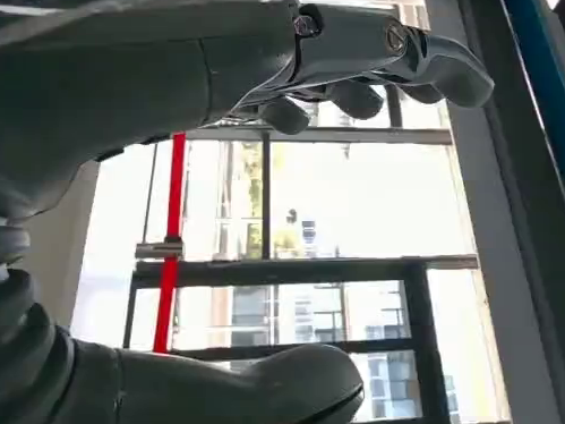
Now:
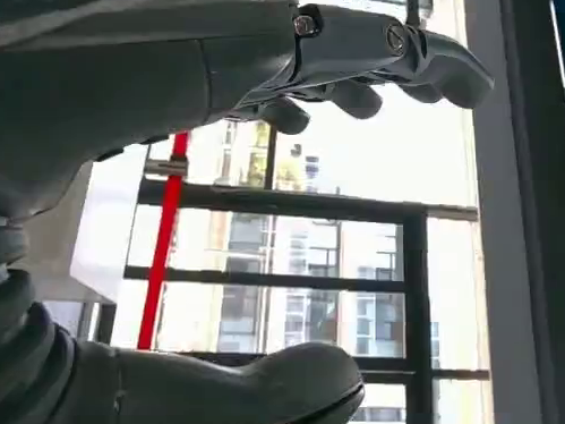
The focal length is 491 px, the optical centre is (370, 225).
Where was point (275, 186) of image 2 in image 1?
[274, 255]
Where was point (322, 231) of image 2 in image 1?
[325, 295]
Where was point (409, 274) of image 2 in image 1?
[416, 329]
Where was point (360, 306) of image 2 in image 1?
[372, 367]
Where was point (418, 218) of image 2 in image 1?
[418, 271]
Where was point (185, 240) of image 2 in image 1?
[186, 320]
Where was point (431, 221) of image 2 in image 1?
[432, 273]
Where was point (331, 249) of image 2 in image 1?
[336, 312]
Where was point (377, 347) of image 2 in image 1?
[394, 408]
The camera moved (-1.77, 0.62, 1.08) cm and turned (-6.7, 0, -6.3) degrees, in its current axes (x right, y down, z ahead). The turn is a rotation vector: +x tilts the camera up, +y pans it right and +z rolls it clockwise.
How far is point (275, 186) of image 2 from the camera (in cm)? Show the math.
In image 1: (274, 255)
Lens distortion: small
Corrected for the turn = (274, 255) rotated by (6.7, 0, 6.3) degrees = (274, 187)
Shift in x = 274 - 275 = -1 px, too small to triangulate
Depth by eye ≈ 351.0 cm
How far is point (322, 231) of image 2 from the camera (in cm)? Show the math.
In image 1: (325, 295)
Lens distortion: small
Corrected for the turn = (325, 295) rotated by (6.7, 0, 6.3) degrees = (321, 232)
Shift in x = 321 - 322 = -1 px, too small to triangulate
Depth by eye ≈ 348.6 cm
